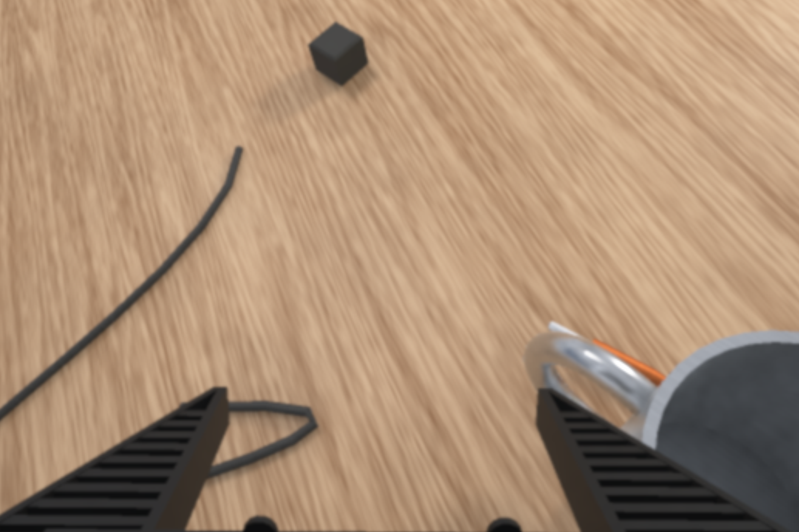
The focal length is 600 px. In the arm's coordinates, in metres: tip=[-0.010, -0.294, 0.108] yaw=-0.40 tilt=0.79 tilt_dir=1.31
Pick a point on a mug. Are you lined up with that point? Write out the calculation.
Mug: at (750, 427)
Going straight down, the gripper lands at: (422, 475)
Gap right in the picture ~ 0.113 m
Gap up in the picture ~ 0.010 m
Picture right, in the arm's axes = (cos(yaw), sin(yaw)) = (cos(-0.40), sin(-0.40)) = (0.921, -0.389)
Picture up, in the arm's axes = (-sin(yaw), cos(yaw)) = (0.389, 0.921)
Move = gap right * picture right + gap up * picture up = 0.113 * (0.921, -0.389) + 0.010 * (0.389, 0.921) = (0.108, -0.035) m
Goal = tip + move = (-0.010, -0.294) + (0.108, -0.035) = (0.098, -0.329) m
Length of the move = sqrt(0.108**2 + (-0.035)**2) = 0.114 m
Lined up (within 0.02 m)? 0.114 >= 0.02, so no
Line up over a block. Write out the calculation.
Block: at (339, 53)
Going straight down, the gripper lands at: (422, 475)
Gap right in the picture ~ -0.035 m
Gap up in the picture ~ 0.211 m
Picture right, in the arm's axes = (cos(yaw), sin(yaw)) = (cos(-0.40), sin(-0.40)) = (0.921, -0.389)
Picture up, in the arm's axes = (-sin(yaw), cos(yaw)) = (0.389, 0.921)
Move = gap right * picture right + gap up * picture up = -0.035 * (0.921, -0.389) + 0.211 * (0.389, 0.921) = (0.050, 0.208) m
Goal = tip + move = (-0.010, -0.294) + (0.050, 0.208) = (0.040, -0.086) m
Length of the move = sqrt(0.050**2 + 0.208**2) = 0.214 m
Lined up to begin with (within 0.02 m)? 0.214 >= 0.02, so no
